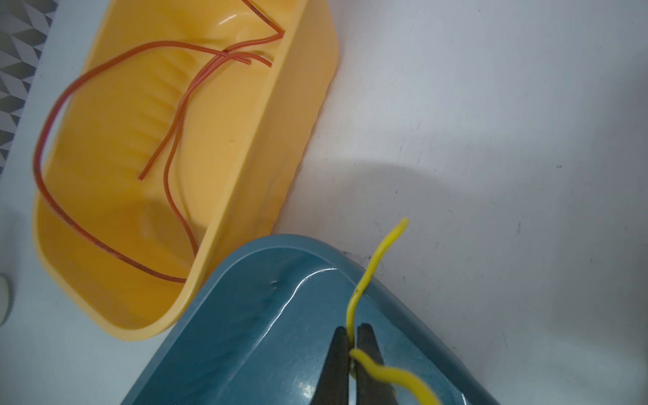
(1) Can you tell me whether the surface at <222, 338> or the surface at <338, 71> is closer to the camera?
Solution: the surface at <222, 338>
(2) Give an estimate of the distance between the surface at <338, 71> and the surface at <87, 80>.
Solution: 7.5in
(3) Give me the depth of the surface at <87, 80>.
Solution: 6.7in
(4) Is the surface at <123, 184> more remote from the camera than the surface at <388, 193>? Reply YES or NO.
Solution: YES
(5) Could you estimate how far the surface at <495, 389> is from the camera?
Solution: 4.7in
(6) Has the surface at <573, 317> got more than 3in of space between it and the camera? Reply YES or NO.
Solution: YES
